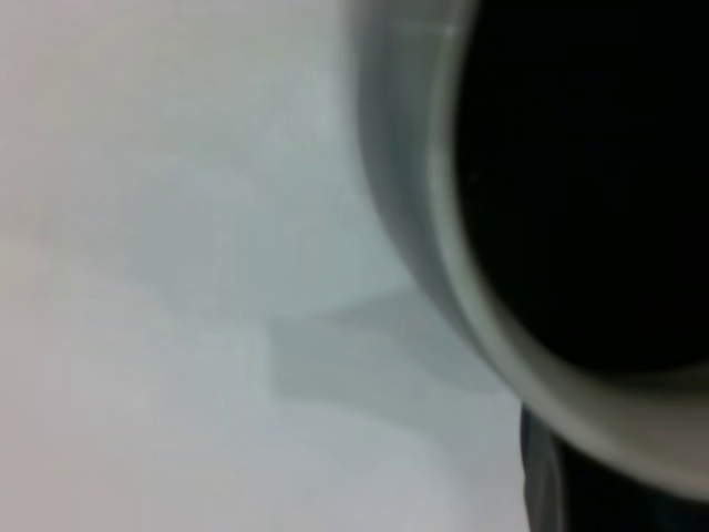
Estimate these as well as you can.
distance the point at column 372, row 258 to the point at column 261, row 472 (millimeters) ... 70
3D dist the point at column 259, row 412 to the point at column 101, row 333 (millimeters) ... 47
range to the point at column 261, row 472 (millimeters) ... 191
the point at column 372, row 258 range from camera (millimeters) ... 173
